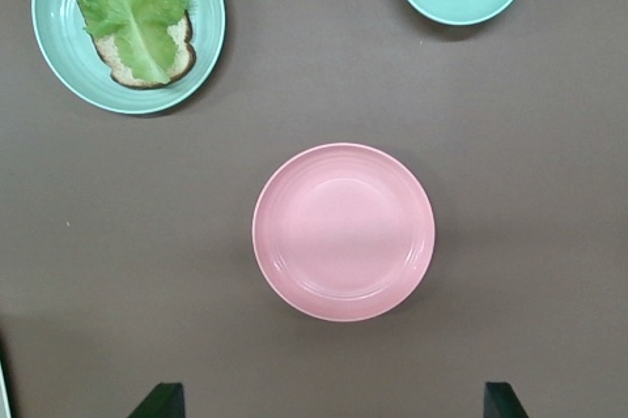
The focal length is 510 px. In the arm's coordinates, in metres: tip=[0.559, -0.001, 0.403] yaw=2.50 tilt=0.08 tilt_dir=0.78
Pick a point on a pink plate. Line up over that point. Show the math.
Pink plate: pixel (344, 216)
Where the gripper would land: (363, 197)
Error right in the image ≈ -0.021 m
Error up in the image ≈ -0.021 m
Image right, in the arm's axes = (cos(yaw), sin(yaw)) = (cos(2.50), sin(2.50)) = (-0.801, 0.598)
Image up, in the arm's axes = (-sin(yaw), cos(yaw)) = (-0.598, -0.801)
Move = error right · image right + error up · image up = -0.021 · (-0.801, 0.598) + (-0.021) · (-0.598, -0.801) = (0.029, 0.004) m
Target = tip + move = (0.559, -0.001) + (0.029, 0.004) = (0.588, 0.003) m
Length of the move = √(0.029² + 0.004²) = 0.029 m
Lined up before the move (within 0.02 m)? 0.029 ≥ 0.02, so no
